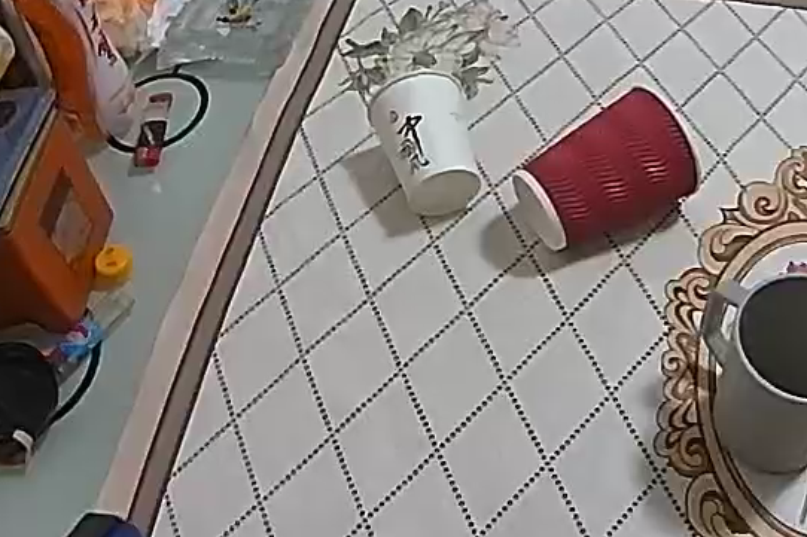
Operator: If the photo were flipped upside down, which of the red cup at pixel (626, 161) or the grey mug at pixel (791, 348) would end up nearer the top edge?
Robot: The grey mug
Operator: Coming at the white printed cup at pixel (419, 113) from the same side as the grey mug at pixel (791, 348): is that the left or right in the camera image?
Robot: Right
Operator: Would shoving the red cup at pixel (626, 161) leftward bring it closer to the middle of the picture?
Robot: Yes
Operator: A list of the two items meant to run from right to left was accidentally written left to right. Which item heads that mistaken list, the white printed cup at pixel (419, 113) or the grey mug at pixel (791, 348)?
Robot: The white printed cup
